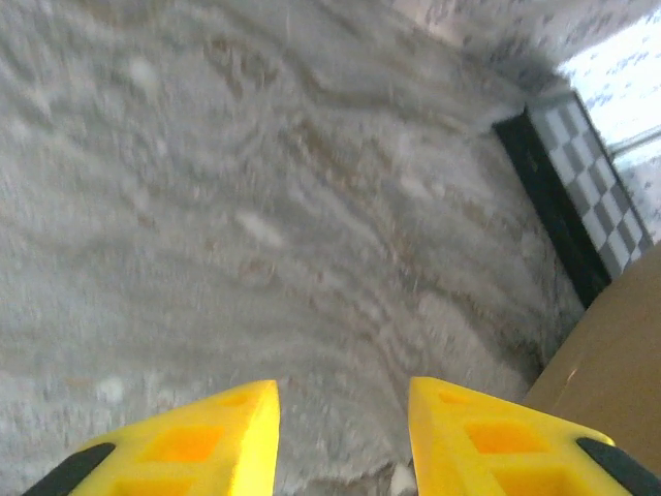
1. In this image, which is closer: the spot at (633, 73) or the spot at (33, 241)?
spot at (33, 241)
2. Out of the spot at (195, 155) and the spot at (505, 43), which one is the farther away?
spot at (505, 43)
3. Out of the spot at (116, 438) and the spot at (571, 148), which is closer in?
spot at (116, 438)
